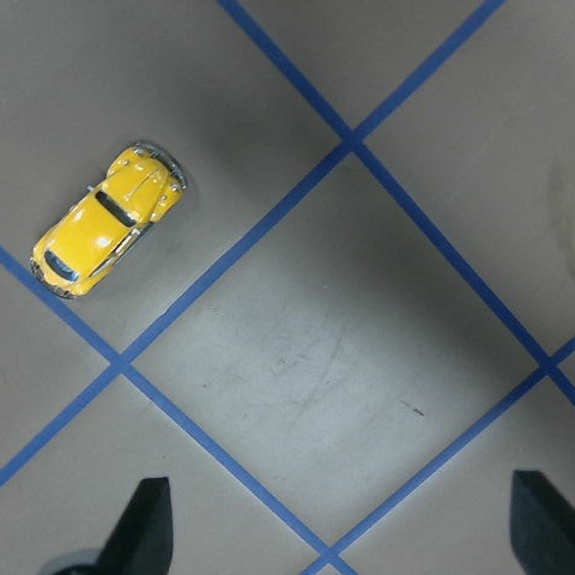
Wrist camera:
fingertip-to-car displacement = left 5.3 inches, then up 3.1 inches, then forward 8.3 inches
